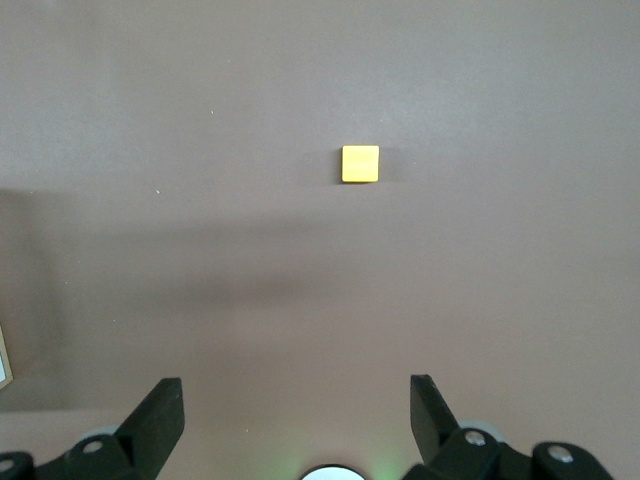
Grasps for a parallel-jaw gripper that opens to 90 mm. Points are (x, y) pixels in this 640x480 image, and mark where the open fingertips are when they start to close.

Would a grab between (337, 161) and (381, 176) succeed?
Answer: Yes

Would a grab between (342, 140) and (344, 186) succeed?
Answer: Yes

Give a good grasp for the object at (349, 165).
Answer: [[335, 163], [382, 163]]

